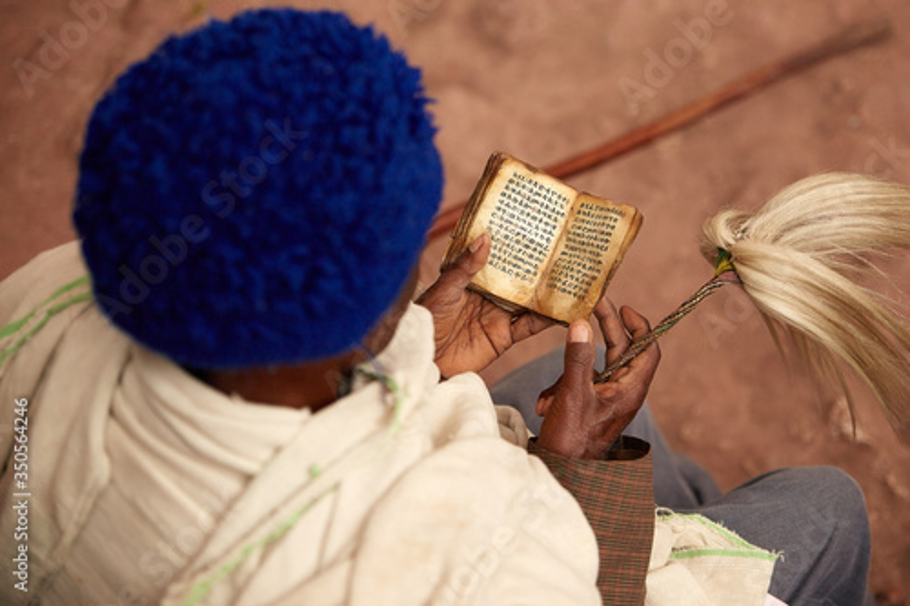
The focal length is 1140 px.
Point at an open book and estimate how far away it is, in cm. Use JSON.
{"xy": [543, 241], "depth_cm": 115.4}
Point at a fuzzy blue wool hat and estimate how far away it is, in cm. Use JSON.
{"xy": [257, 188], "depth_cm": 72.1}
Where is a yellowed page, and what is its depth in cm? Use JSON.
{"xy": [519, 230], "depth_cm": 114.8}
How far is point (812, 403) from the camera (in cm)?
170.0
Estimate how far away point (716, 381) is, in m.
1.74
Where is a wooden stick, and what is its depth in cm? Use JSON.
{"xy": [701, 106], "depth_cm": 185.5}
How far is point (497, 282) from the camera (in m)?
1.15
